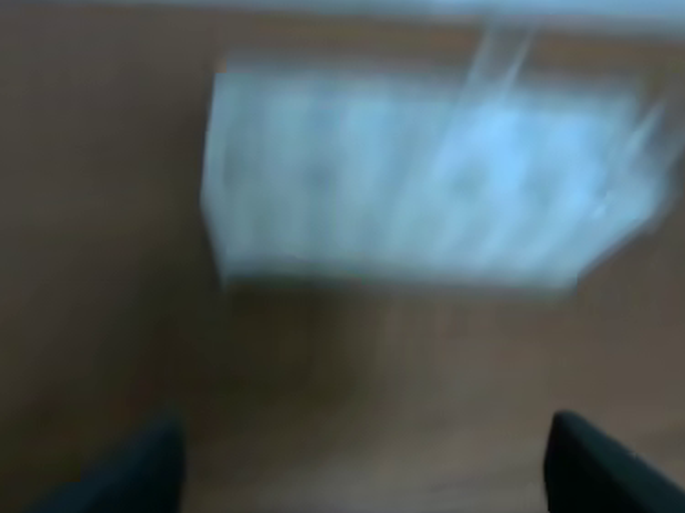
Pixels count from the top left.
**Question:** Give the straight-line distance between the rack at (x=426, y=172) and the tool tip. Answer in a sentence.
**Answer:** Distance from the claw tips to the rack at (x=426, y=172) is estimated at 5.7 inches.

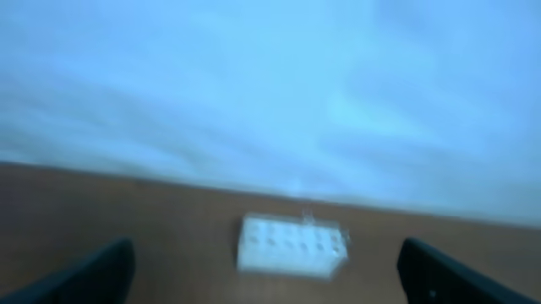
**Question:** Give the straight-line distance between the rack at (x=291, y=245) and the tool tip. Answer in a sentence.
**Answer:** Distance from the claw tips to the rack is estimated at 15.0 inches.

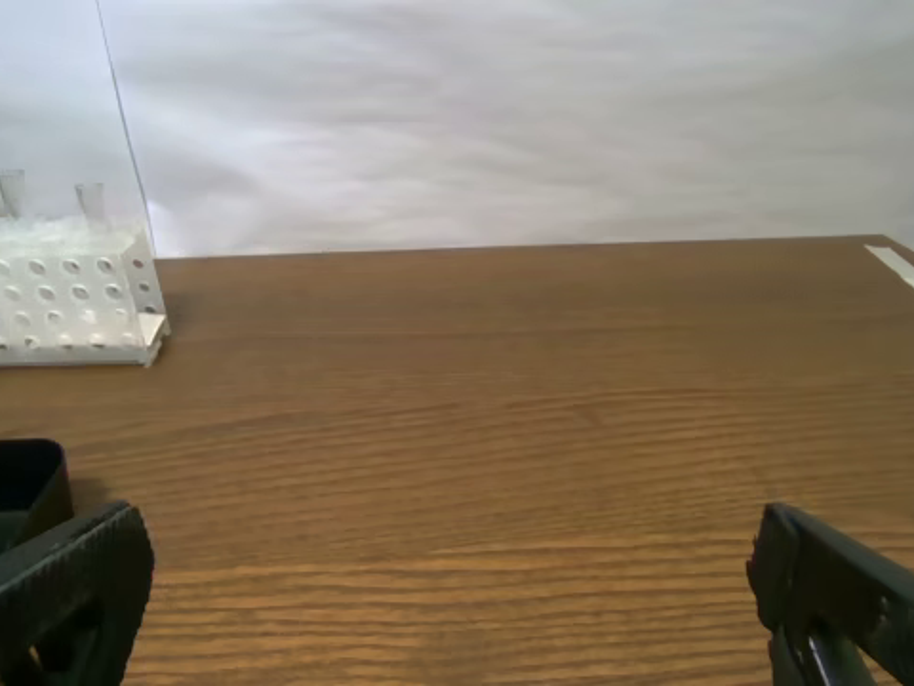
**Question:** Give the straight-line distance between the translucent plastic rack at (x=16, y=322) and the tool tip. Answer in a sentence.
**Answer:** Distance from the claw tips to the translucent plastic rack at (x=16, y=322) is estimated at 17.3 inches.

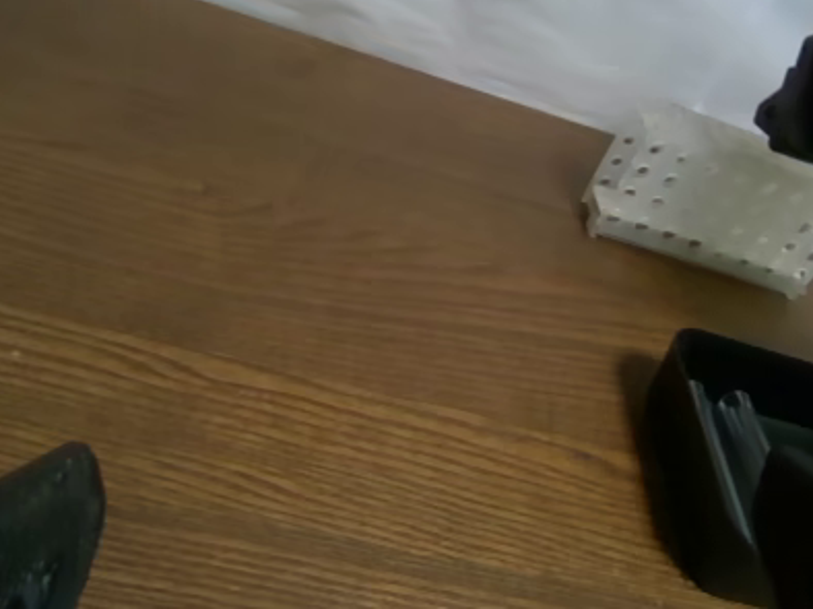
**Question:** Give the straight-line distance between the rack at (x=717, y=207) and the tool tip. Answer in a sentence.
**Answer:** Distance from the claw tips to the rack is estimated at 17.0 inches.

